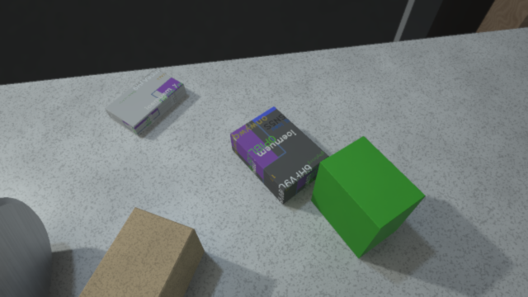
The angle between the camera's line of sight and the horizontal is 56°.
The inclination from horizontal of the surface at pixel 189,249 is 90°.
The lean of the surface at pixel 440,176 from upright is 90°.
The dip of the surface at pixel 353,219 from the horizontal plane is 90°.
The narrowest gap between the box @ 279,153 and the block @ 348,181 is 0.4 inches.
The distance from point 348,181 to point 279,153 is 2.6 inches.
